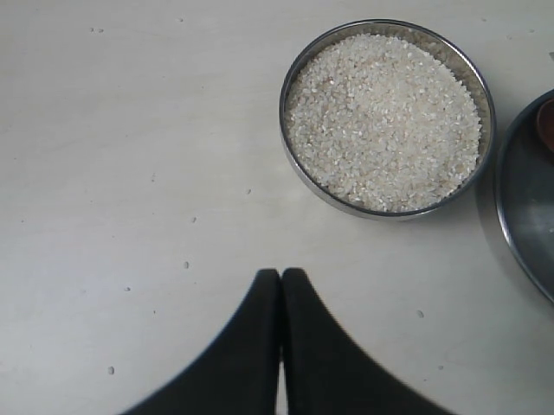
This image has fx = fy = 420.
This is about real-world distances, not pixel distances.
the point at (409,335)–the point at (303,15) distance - 0.273 m
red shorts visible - no
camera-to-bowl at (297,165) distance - 0.260 m
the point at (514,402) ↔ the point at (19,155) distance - 0.396 m
